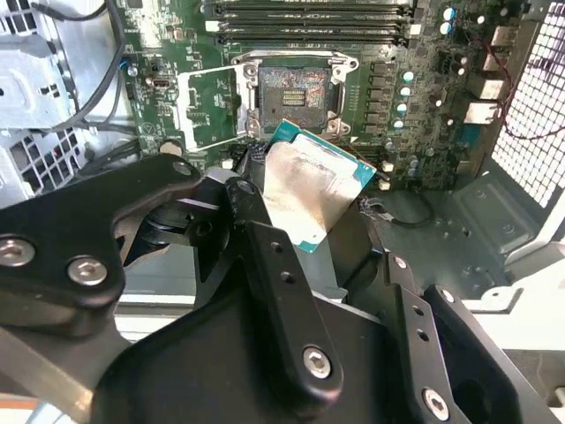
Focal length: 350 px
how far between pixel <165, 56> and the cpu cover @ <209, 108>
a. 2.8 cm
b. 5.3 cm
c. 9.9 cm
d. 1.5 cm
b.

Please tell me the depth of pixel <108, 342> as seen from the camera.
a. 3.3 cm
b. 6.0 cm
b.

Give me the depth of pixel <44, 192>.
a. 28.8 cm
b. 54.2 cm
a.

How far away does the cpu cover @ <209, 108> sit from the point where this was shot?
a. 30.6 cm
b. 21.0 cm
a.

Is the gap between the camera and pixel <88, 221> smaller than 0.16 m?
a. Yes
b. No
a.

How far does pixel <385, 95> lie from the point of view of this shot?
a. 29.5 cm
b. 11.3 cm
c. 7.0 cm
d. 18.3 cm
a.

